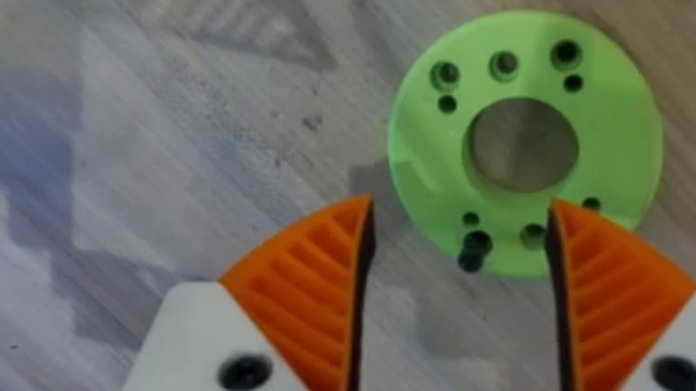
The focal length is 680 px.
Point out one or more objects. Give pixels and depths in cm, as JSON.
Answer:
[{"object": "tiny black screw", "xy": [472, 255], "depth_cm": 23.7}]

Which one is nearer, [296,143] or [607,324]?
[607,324]

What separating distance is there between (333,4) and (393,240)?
0.293 ft

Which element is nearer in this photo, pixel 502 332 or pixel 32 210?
pixel 502 332

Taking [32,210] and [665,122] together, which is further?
[32,210]

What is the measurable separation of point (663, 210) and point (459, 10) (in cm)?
10.0

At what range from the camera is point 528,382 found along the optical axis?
266mm

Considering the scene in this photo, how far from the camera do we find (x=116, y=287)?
309mm

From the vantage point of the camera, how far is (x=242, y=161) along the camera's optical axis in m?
0.27

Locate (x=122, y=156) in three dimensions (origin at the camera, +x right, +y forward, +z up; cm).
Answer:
(-8.8, 28.6, 1.6)

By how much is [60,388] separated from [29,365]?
0.058 feet

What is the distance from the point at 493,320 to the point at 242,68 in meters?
0.13

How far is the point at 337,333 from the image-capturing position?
5.17 inches

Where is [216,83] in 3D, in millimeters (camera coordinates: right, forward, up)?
(-48, 263, 42)

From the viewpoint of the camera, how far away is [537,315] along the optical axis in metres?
0.26

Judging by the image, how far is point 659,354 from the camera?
0.368ft

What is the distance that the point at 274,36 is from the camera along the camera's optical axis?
0.820 feet

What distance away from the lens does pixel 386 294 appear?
0.891 feet
